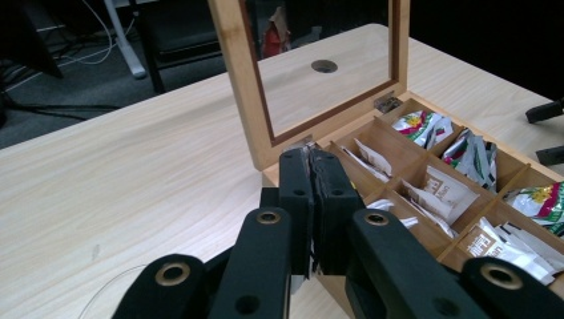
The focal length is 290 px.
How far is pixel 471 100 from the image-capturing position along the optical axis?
0.48 metres

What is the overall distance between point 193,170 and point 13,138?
1.43 meters

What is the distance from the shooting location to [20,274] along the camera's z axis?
0.27 metres

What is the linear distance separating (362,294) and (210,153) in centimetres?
33.7

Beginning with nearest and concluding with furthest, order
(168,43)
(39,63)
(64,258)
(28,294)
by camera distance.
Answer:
1. (28,294)
2. (64,258)
3. (168,43)
4. (39,63)

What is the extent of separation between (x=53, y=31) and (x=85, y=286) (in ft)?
7.73

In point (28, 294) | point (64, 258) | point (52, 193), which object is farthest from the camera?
point (52, 193)

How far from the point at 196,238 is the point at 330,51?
9.39 inches

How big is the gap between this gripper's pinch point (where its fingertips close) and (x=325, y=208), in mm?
34

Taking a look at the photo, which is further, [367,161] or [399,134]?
[367,161]

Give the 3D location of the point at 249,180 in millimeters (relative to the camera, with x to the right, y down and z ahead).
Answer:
(-40, 25, 356)

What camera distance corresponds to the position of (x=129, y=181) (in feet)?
1.16

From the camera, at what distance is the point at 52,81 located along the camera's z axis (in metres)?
1.59

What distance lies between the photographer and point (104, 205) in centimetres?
32.8

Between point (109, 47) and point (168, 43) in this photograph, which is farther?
point (109, 47)

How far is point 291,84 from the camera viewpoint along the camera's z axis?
0.894 feet

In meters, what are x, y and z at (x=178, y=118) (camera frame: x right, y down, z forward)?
(-0.155, -0.061, 0.434)

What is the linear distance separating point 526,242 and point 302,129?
21.8 cm

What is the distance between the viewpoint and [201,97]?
1.545ft

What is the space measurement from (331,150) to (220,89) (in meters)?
0.27

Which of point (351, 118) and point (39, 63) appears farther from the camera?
point (39, 63)

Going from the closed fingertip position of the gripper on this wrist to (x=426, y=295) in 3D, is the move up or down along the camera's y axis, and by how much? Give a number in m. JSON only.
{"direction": "down", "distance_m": 0.016}

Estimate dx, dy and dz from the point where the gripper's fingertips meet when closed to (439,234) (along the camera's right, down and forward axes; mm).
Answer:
(118, 53, 120)

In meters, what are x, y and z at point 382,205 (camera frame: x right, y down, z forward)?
(0.088, 0.040, 0.253)

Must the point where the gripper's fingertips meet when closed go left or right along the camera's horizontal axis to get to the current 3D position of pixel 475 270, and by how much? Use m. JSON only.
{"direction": "right", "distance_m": 0.029}

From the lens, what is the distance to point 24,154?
0.38m

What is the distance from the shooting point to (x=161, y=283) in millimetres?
55
